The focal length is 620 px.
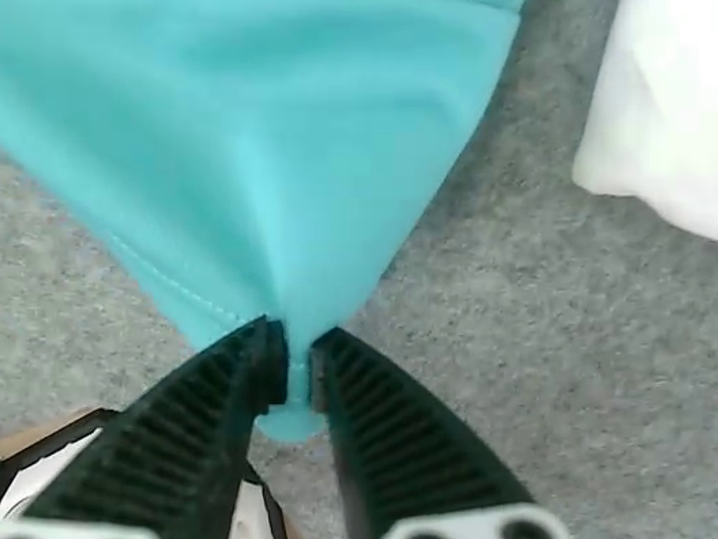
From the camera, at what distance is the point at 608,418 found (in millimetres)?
212

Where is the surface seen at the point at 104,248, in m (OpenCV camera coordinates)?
(-0.076, -0.006, 0.181)

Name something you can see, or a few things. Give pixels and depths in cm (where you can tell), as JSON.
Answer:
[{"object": "teal shirt", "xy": [262, 140]}, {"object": "white shirt", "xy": [696, 87], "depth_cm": 13.4}]

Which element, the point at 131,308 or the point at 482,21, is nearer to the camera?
the point at 482,21

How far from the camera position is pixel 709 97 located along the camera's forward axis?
5.30 inches

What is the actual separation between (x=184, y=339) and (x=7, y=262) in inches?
2.33

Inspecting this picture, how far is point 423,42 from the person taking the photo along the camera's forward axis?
13.7 centimetres

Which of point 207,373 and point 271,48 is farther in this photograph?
point 271,48

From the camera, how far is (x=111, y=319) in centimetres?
19.6

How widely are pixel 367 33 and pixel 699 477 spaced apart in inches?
7.55

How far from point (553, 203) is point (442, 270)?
36 millimetres

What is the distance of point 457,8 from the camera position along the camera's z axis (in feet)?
0.445

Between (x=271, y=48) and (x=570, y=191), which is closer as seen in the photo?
(x=271, y=48)

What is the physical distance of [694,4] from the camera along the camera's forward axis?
0.131m

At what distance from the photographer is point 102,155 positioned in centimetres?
15.1

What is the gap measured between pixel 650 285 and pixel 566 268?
0.025 metres

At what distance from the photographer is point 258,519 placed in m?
0.231

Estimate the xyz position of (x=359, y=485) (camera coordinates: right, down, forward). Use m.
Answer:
(0.000, 0.031, 0.091)
